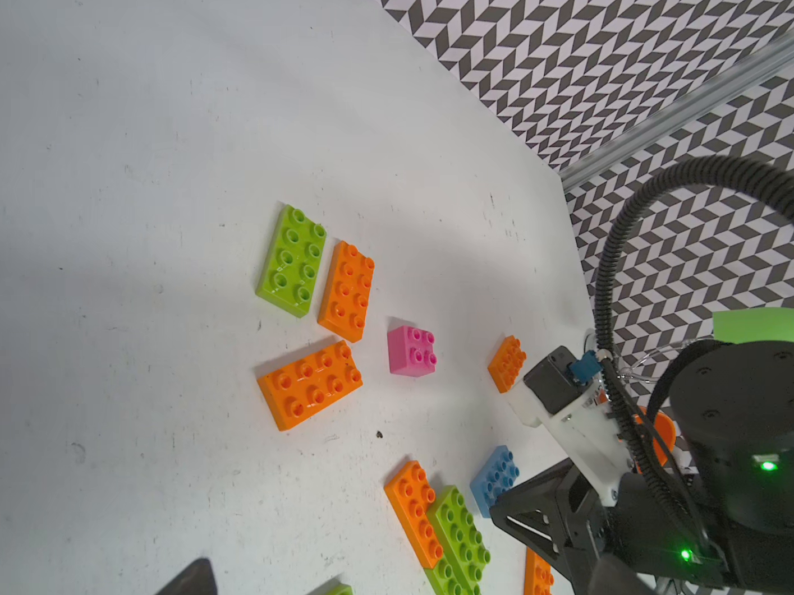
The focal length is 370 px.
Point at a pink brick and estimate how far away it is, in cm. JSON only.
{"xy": [414, 359], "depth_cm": 28.2}
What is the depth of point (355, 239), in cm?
29.8
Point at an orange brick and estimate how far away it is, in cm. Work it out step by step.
Pixel: (309, 384)
Endpoints: (301, 360), (323, 409)
Size in pixels = √((323 - 301)² + (409 - 360)²) = 54 px
Actual size ≈ 3.0 cm
Depth = focal length × actual size / size in pixels = 370 × 3.0 / 54 = 20.6 cm
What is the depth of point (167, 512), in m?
0.172
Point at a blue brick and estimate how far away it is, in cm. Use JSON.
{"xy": [496, 478], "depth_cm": 34.6}
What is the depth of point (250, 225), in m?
0.235
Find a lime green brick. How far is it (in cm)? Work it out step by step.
Pixel: (290, 272)
Endpoints: (269, 254), (318, 269)
Size in pixels = √((318 - 269)² + (269 - 254)²) = 51 px
Actual size ≈ 3.1 cm
Depth = focal length × actual size / size in pixels = 370 × 3.1 / 51 = 22.5 cm
